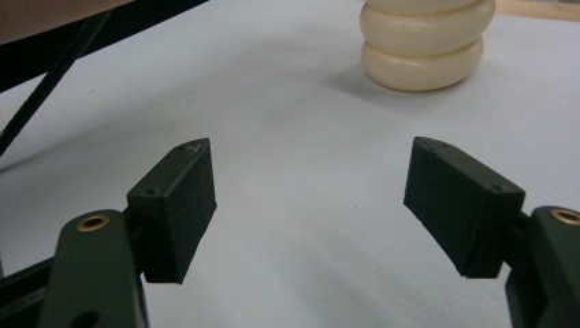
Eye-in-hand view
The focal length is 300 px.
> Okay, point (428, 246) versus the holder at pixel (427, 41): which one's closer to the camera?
point (428, 246)
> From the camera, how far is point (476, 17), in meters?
about 0.214 m
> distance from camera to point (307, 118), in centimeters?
about 25.9 cm
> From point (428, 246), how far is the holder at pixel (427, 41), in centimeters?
about 15.3 cm
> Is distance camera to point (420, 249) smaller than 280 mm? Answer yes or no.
yes
